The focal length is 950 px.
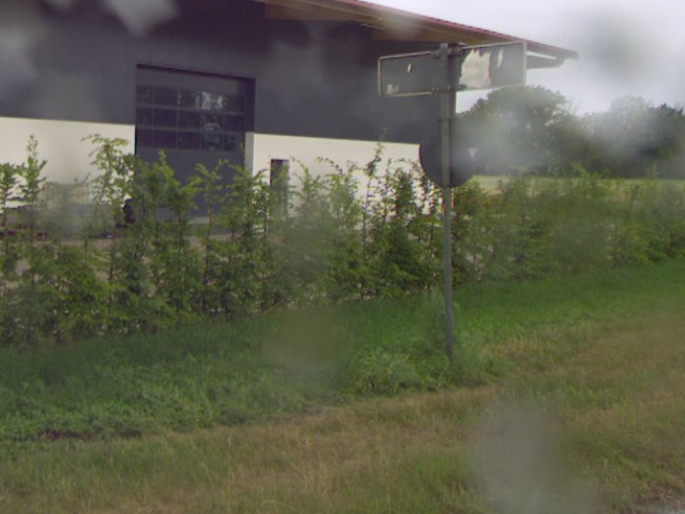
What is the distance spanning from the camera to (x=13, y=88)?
26246 mm

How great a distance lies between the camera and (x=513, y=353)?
967 centimetres

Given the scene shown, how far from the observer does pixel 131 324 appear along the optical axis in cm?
909

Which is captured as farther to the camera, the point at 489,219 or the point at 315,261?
the point at 489,219

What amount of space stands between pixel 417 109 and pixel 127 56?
17.3 meters

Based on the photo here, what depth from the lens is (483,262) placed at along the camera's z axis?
48.7 ft

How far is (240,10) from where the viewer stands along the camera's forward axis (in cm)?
3402

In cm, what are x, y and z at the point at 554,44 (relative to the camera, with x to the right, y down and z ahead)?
(853, -856, 4225)

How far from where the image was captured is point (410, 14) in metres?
33.4

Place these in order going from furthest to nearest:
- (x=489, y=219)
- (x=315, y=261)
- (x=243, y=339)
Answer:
1. (x=489, y=219)
2. (x=315, y=261)
3. (x=243, y=339)

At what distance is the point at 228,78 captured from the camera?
113 feet

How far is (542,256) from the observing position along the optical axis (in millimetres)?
16079

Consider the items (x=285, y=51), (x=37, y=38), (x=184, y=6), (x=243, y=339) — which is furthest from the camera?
(x=285, y=51)

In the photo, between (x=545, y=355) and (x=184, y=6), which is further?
(x=184, y=6)

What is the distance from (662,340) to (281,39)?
27.5 metres

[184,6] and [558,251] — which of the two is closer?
[558,251]

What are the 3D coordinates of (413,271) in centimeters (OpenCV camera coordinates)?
(88, 18, 1335)

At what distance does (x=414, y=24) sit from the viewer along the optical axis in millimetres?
38694

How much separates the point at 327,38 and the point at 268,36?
143 inches

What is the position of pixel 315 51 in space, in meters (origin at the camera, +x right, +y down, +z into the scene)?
(-1.06, -7.73, 37.72)

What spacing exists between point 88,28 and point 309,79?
11197 mm

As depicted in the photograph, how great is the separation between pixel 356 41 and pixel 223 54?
819cm

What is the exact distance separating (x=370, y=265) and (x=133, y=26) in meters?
20.3
